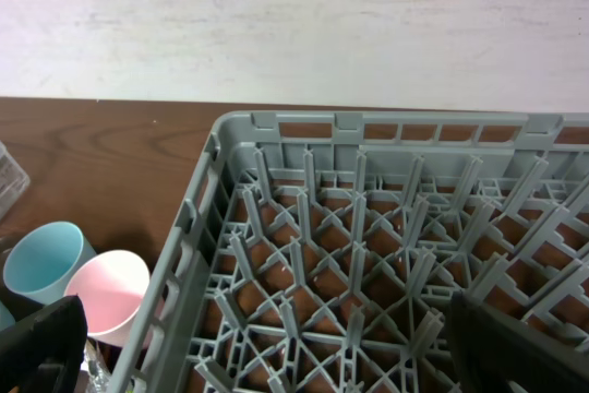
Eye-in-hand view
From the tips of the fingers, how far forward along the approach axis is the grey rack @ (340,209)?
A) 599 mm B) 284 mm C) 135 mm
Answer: B
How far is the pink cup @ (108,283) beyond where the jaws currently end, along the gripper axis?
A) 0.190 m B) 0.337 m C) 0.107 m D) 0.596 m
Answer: A
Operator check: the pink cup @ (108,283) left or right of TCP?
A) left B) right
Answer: A
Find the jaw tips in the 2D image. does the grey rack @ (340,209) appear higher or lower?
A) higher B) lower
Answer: A
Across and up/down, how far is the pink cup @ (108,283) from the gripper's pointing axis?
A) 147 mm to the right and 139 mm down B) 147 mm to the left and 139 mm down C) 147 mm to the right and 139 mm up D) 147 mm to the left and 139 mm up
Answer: B
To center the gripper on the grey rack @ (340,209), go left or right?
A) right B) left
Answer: A
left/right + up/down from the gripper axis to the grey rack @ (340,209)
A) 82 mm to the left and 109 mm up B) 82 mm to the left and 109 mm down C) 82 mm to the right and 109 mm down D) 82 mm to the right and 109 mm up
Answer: C
